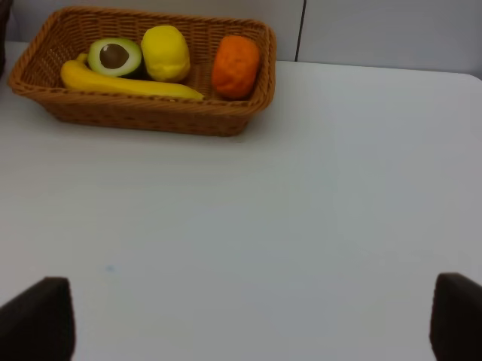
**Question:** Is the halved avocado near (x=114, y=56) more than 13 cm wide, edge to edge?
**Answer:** no

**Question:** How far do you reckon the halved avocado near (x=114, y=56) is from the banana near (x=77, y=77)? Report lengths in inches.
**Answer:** 2.0 in

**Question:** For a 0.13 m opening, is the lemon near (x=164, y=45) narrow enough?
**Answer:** yes

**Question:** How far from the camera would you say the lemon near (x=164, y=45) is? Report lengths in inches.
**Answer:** 21.7 in

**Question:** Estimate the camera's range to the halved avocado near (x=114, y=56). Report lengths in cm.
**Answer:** 55.8 cm

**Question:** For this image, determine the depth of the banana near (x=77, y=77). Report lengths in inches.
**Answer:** 21.4 in

